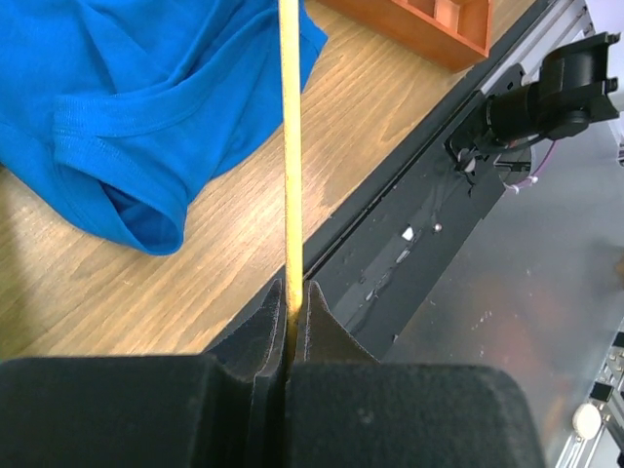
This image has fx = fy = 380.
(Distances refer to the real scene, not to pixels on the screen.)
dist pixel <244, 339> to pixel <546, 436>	64.7 centimetres.
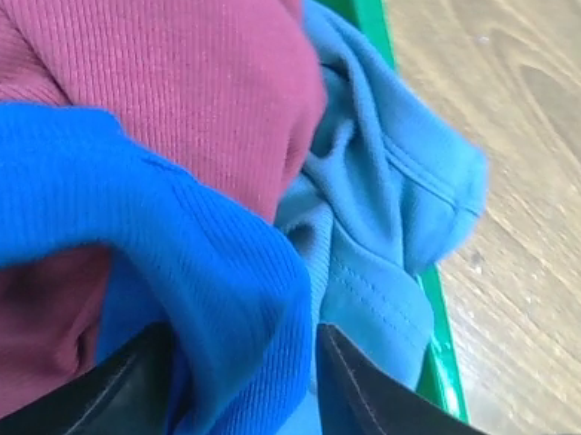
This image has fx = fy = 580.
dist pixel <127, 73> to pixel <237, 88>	2.8 centimetres.
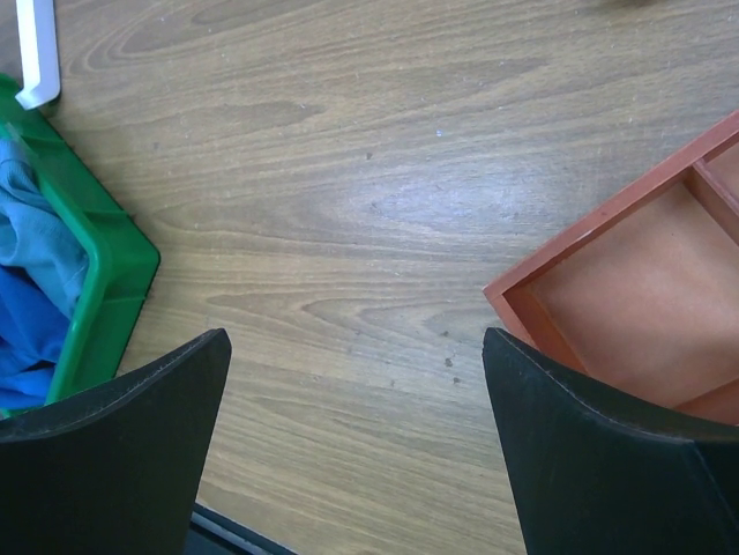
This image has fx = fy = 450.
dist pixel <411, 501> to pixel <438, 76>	24.9 centimetres.
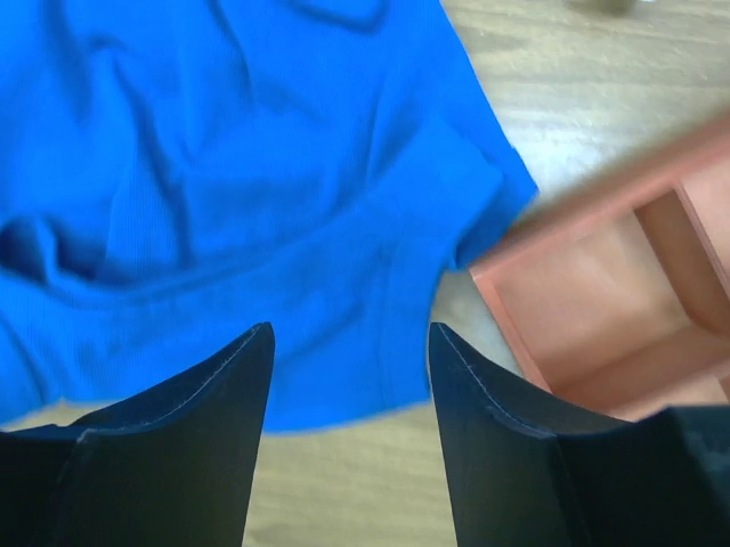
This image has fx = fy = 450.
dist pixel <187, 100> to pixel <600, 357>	25.1 centimetres.
